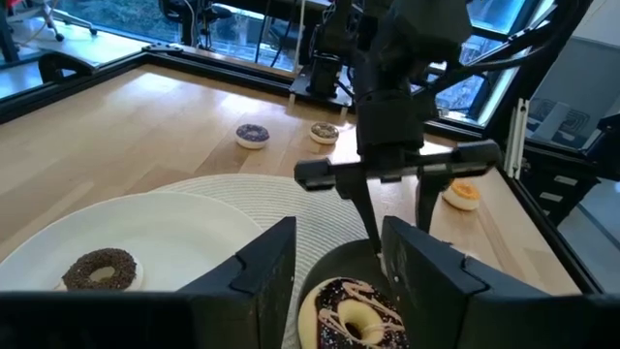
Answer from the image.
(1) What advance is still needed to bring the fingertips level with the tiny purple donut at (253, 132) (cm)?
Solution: 35.5 cm
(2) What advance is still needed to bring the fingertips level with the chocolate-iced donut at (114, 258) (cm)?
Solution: 9.9 cm
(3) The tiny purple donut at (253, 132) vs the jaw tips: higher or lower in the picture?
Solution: higher
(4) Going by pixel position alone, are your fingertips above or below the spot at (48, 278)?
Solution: above
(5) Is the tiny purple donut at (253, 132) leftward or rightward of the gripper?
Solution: left
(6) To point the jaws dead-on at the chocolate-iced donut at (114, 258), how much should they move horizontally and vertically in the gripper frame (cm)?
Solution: left by 15.7 cm, then down by 7.8 cm
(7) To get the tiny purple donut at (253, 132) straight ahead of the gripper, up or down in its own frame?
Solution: down
